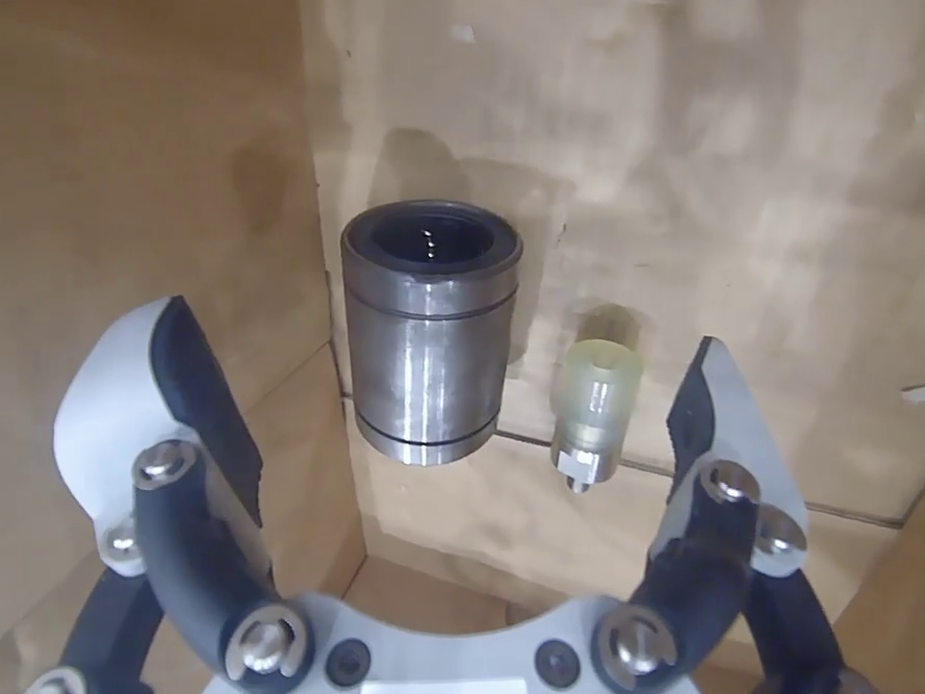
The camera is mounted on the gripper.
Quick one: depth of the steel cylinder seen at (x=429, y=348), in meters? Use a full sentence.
The estimated depth of the steel cylinder seen at (x=429, y=348) from the camera is 0.129m.
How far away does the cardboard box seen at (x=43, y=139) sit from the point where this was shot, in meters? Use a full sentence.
Relative to the camera, the cardboard box seen at (x=43, y=139) sits at a depth of 0.097m.
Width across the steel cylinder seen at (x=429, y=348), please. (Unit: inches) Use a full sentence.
The true width of the steel cylinder seen at (x=429, y=348) is 1.8in.
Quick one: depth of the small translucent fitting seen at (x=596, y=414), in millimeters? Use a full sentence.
The depth of the small translucent fitting seen at (x=596, y=414) is 165mm.
